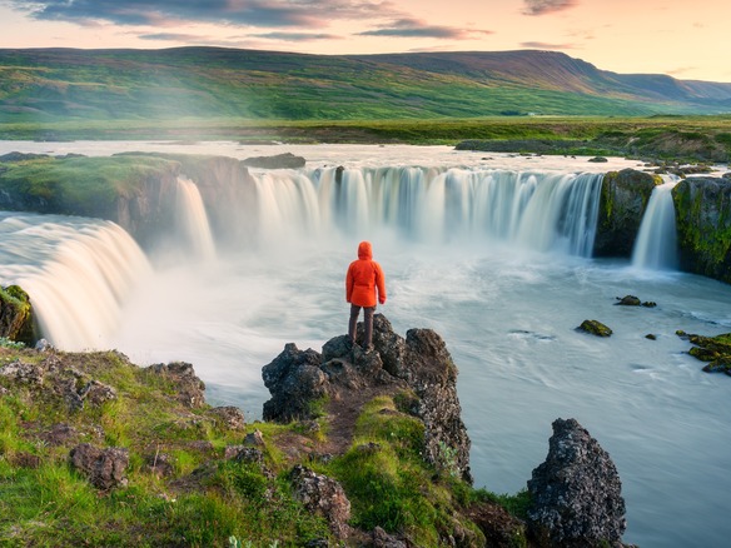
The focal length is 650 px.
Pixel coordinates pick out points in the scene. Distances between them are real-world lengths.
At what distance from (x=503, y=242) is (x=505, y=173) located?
5405 mm

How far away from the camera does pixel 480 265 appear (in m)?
38.9

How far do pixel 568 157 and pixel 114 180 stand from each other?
45.2m

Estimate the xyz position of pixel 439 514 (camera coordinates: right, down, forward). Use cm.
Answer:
(100, 321, 871)

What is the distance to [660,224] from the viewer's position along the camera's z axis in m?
36.2

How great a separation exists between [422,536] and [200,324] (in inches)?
767

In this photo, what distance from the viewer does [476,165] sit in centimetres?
5289

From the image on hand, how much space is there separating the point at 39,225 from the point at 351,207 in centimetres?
2147

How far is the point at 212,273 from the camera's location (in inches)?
1423

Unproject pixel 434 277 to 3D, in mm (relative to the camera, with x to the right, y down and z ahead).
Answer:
(3881, 174, 36329)

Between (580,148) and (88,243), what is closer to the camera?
(88,243)

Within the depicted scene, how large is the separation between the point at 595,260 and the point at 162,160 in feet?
88.1

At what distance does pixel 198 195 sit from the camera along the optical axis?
3929 cm

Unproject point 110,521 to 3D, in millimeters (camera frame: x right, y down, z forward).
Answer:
(-2638, 2564, 6884)

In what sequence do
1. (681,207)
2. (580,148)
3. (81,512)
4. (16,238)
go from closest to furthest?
(81,512) < (16,238) < (681,207) < (580,148)

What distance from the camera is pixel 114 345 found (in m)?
21.8

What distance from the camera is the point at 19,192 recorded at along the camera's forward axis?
3547 centimetres

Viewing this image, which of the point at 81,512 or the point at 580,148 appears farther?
the point at 580,148

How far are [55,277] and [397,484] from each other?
1694 centimetres

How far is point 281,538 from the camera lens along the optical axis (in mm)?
7132

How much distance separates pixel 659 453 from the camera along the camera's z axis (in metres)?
16.7

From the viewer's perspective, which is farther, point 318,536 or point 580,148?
point 580,148

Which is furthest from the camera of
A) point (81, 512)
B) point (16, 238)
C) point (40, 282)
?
point (16, 238)
